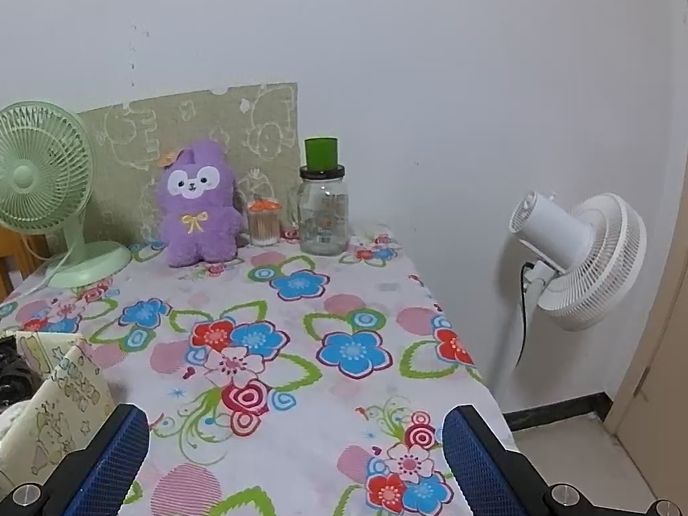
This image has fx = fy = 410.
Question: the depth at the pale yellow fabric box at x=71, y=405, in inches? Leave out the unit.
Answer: 11.0

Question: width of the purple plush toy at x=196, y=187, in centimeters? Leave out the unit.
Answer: 12.5

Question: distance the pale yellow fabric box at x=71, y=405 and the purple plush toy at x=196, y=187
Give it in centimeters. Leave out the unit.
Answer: 45.5

